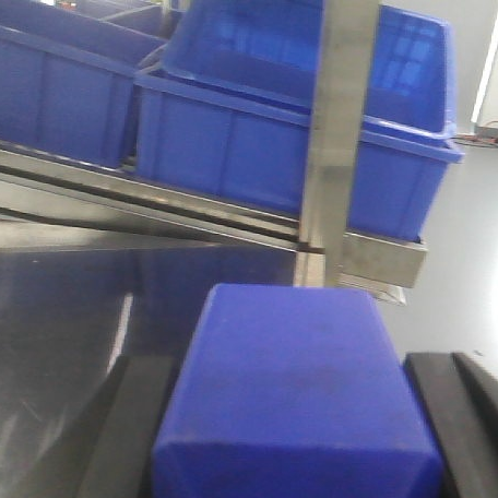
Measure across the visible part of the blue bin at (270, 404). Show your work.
True size ~ 3.9 cm
Endpoints: (169, 404), (418, 404)
Apparent size = 418 - 169 = 249 px
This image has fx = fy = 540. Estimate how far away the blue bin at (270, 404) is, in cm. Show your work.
Distance from the camera = focal length * true size / apparent size = 540 * 3.9 / 249 = 8.5 cm
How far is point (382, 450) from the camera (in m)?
0.076
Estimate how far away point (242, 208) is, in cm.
80.1
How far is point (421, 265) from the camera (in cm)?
80.9
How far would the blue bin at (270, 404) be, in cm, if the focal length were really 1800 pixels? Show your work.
Distance from the camera = focal length * true size / apparent size = 1800 * 3.9 / 249 = 28.2 cm
